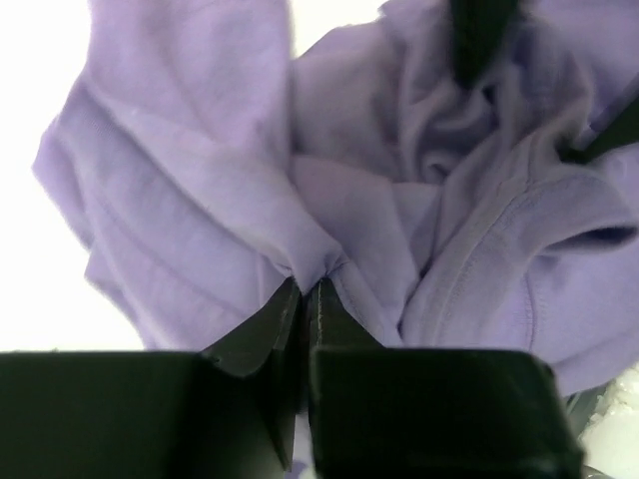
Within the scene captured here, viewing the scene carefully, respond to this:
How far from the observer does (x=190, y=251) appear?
0.511ft

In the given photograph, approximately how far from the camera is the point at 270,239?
0.138 metres

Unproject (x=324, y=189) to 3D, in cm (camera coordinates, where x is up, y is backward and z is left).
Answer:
(2.2, -15.2, -0.1)

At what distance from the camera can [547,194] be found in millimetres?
128

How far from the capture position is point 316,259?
13.6 centimetres

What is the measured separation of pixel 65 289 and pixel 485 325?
216 mm

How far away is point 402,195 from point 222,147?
7.2 centimetres

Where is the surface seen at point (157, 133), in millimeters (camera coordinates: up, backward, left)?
(44, -151, 64)

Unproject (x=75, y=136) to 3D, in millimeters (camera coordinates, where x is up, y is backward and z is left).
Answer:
(45, -159, 102)

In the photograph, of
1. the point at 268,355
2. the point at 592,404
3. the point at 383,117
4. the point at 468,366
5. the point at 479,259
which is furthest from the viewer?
the point at 592,404

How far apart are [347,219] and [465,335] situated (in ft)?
0.202

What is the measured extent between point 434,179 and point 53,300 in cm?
21.3

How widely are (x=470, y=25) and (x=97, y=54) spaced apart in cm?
14.6

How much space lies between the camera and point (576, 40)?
16.7cm

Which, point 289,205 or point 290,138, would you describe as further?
point 290,138

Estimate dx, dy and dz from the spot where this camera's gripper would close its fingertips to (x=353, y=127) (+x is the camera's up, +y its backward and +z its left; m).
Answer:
(0.064, -0.010, -0.019)

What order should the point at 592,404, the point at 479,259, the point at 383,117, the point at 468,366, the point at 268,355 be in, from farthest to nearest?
the point at 592,404 → the point at 383,117 → the point at 479,259 → the point at 268,355 → the point at 468,366

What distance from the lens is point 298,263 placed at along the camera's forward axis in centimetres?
13.4

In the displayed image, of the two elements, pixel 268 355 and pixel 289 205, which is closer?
pixel 268 355

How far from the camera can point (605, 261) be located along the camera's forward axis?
0.486 feet

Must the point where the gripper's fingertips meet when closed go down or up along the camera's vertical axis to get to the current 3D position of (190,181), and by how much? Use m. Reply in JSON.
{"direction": "up", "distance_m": 0.040}

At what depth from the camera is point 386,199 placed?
5.82 inches

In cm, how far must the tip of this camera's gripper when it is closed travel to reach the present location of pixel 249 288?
2.3

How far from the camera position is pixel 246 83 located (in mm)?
162

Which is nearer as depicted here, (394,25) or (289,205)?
(289,205)

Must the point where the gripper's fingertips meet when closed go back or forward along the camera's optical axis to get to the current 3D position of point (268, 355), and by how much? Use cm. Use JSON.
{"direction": "back", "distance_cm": 7.1}

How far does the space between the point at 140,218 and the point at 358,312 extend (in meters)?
0.096
